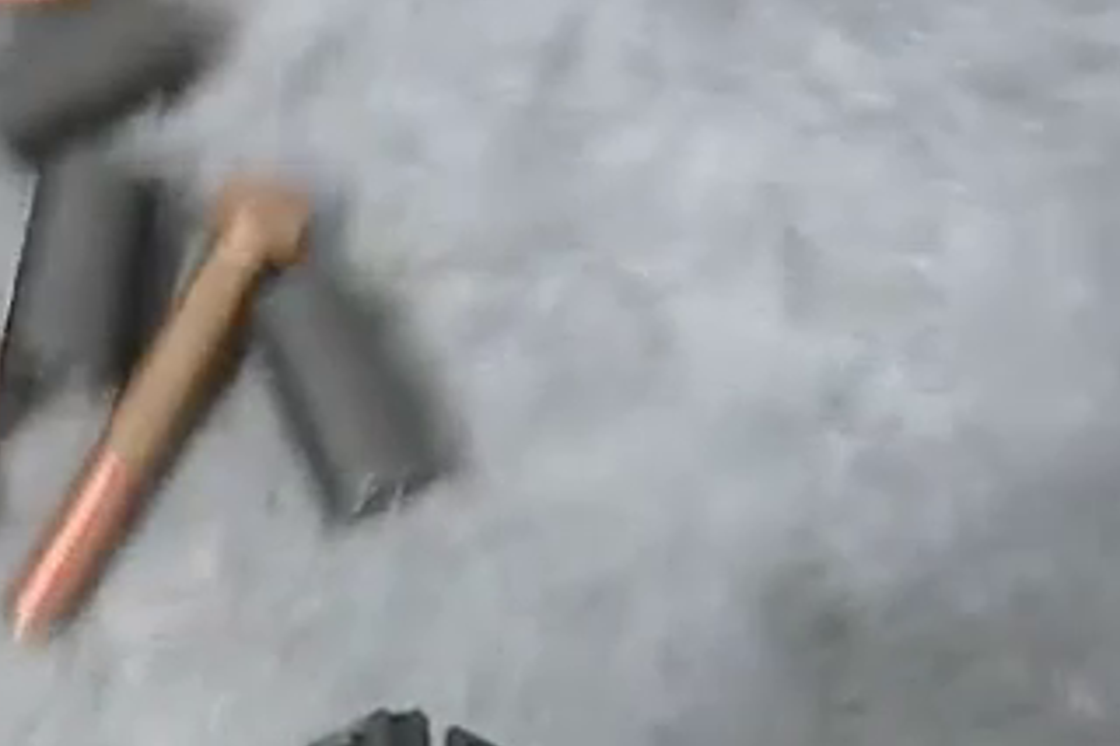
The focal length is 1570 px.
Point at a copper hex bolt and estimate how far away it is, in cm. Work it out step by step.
Pixel: (260, 222)
Opposite edges: (48, 632), (278, 188)
Span in pixels = √((278 - 48)² + (632 - 188)²) = 500 px
Actual span ≈ 7.3 cm
Depth = focal length · actual span / span in pixels = 1570 · 7.3 / 500 = 22.9 cm
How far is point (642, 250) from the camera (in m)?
0.247
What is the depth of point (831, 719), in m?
0.231
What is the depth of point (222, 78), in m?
0.251
